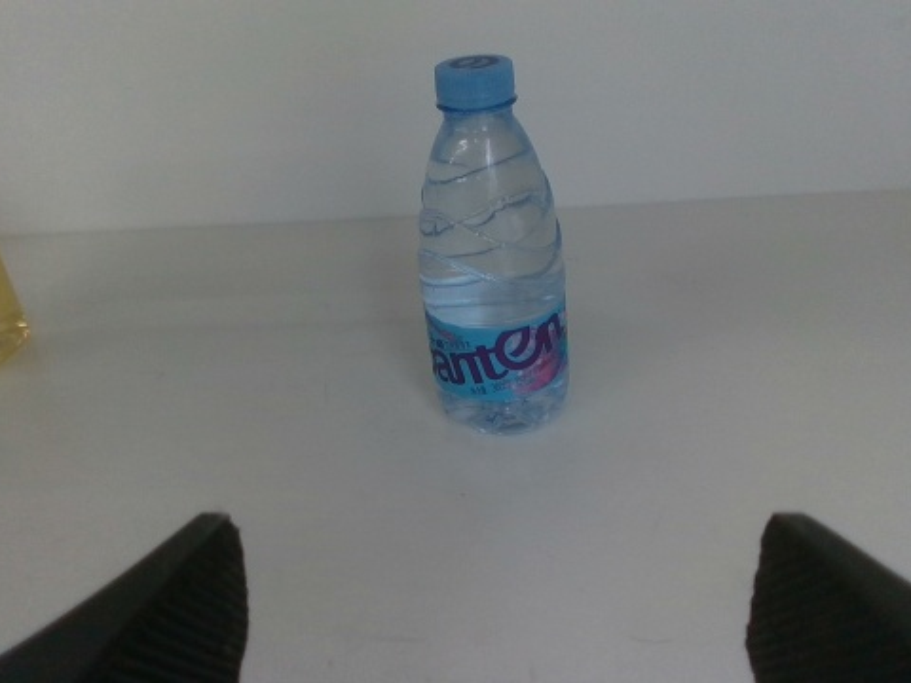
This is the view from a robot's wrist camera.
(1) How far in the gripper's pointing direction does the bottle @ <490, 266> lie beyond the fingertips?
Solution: Close to 24.5 cm.
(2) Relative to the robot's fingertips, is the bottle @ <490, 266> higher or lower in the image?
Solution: In the image, the bottle @ <490, 266> appears higher than the robot's fingertips.
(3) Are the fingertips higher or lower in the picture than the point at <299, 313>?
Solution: The fingertips are lower in the picture.
